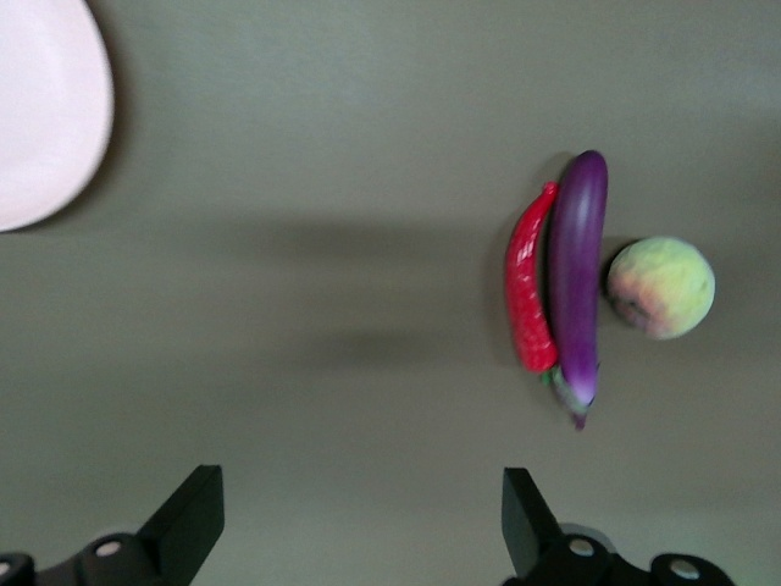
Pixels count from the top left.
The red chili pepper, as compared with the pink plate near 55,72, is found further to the right in the image.
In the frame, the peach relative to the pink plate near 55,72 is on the right.
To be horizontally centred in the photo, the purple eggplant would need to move left.
